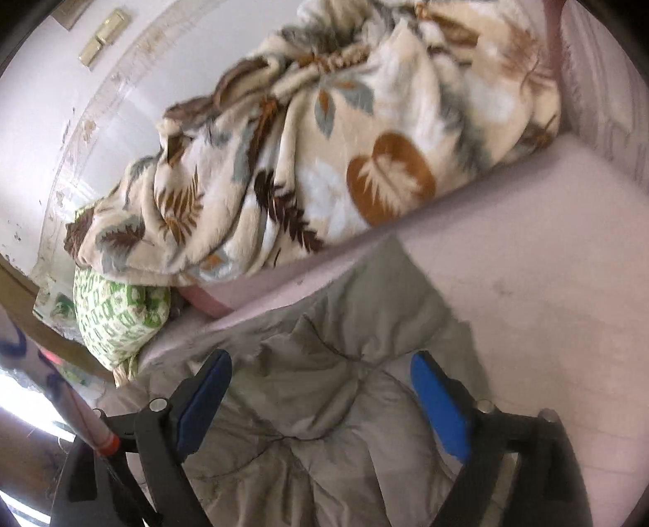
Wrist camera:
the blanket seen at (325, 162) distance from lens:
0.318 metres
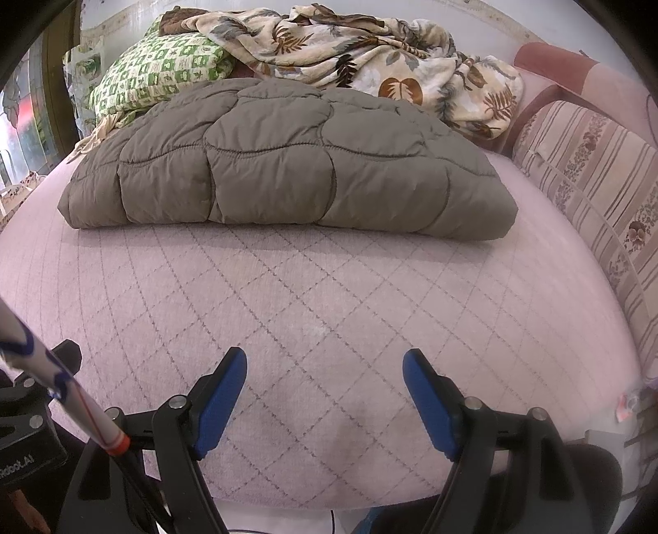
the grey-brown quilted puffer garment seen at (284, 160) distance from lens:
0.175 metres
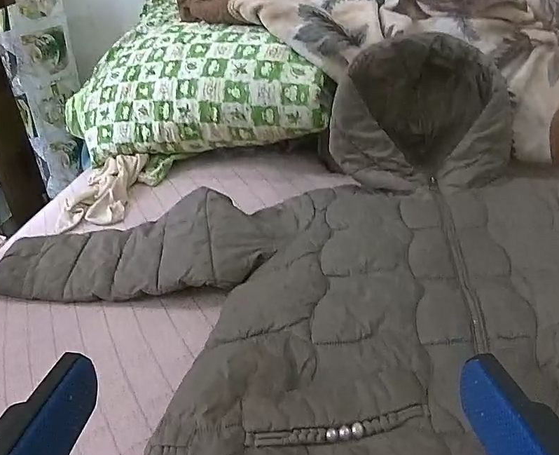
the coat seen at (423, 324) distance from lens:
0.376 metres
